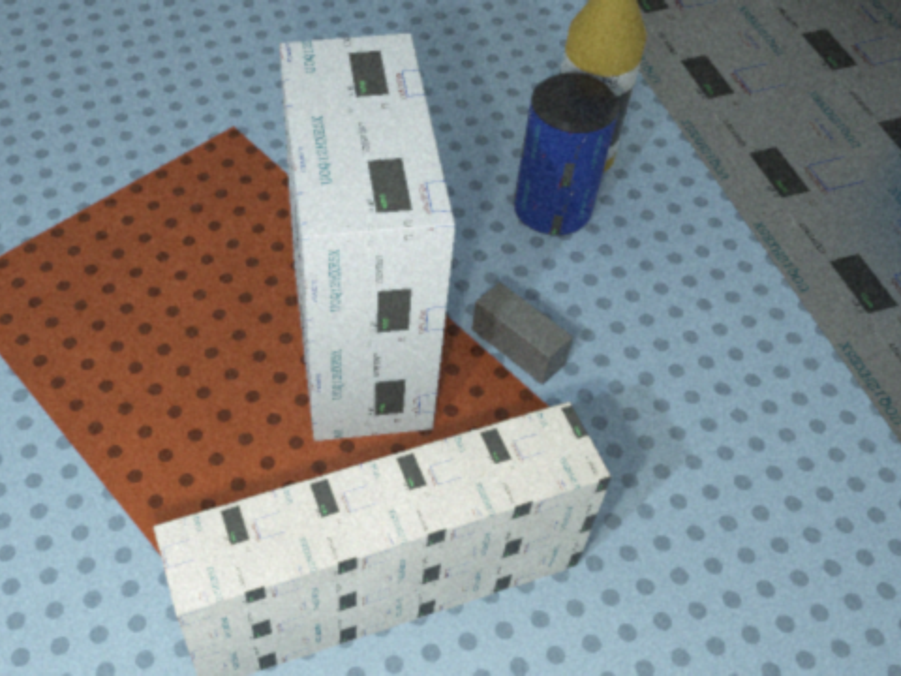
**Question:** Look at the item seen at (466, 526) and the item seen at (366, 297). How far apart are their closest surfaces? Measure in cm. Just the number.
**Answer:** 7.5

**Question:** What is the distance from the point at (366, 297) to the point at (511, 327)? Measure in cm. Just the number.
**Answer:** 17.9

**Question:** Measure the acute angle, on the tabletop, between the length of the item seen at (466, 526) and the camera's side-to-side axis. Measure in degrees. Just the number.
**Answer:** 22

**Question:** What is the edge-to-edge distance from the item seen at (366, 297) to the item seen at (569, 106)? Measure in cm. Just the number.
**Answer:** 10.5

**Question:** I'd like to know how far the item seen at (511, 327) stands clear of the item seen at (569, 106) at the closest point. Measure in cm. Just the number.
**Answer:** 8.9

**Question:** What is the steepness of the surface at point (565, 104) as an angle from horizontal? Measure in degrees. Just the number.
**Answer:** 0

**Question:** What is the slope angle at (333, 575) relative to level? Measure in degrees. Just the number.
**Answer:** 89

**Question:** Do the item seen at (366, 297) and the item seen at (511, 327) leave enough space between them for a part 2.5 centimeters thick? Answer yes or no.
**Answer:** yes

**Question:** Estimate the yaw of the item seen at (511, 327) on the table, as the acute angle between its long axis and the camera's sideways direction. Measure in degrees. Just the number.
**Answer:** 43

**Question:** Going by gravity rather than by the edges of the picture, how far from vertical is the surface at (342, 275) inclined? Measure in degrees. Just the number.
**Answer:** 0

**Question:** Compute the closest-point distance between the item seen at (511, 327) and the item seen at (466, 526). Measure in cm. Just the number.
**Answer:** 9.3

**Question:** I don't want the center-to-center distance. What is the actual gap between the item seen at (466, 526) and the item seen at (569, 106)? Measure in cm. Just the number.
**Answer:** 24.0

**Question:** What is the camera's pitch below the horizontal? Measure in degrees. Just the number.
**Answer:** 54

